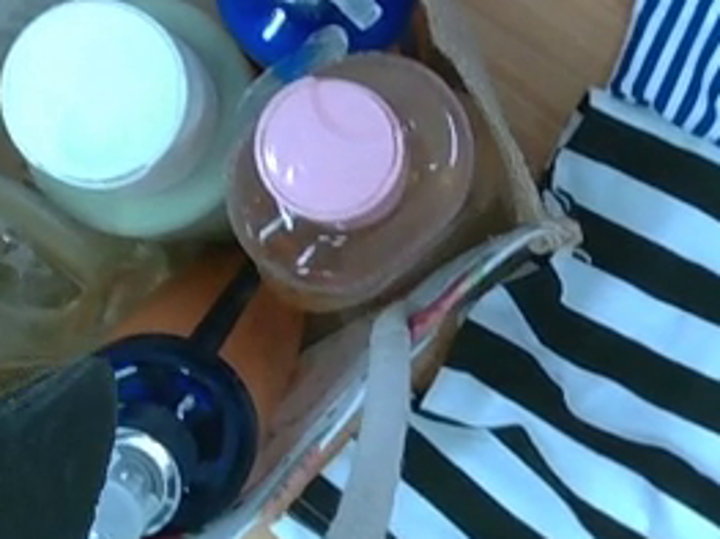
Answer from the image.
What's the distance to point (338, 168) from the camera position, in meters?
0.219 m, roughly.
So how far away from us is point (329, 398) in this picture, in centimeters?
That's 29.9 cm.
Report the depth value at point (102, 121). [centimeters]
Its depth is about 27.1 cm.
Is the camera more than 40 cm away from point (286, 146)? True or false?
false
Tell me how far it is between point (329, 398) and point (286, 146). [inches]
That's roughly 3.9 in.
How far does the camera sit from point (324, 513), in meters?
0.418 m or so.
